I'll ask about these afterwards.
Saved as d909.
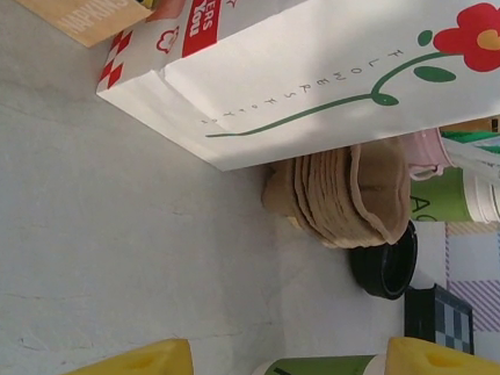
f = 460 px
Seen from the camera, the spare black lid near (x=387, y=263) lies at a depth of 497 mm.
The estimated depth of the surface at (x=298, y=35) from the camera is 196 mm.
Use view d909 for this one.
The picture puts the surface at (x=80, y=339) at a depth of 241 mm.
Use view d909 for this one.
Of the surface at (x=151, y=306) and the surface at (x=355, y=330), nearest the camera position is the surface at (x=151, y=306).
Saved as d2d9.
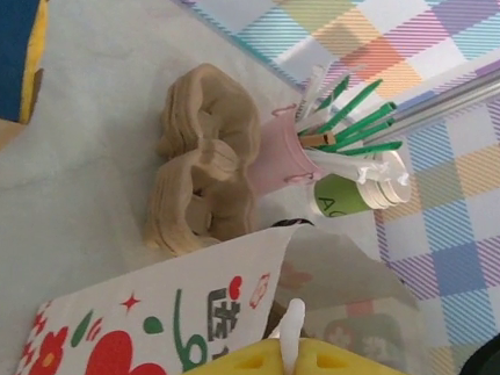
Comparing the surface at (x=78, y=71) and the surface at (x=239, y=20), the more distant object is the surface at (x=239, y=20).
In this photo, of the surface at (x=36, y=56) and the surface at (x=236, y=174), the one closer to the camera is the surface at (x=36, y=56).
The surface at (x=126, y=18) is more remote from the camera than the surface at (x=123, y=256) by 107 mm.
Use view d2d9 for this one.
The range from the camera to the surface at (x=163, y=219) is 423 mm.
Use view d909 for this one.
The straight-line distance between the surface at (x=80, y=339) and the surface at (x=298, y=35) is 186 mm.
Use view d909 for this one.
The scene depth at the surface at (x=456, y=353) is 79 mm.
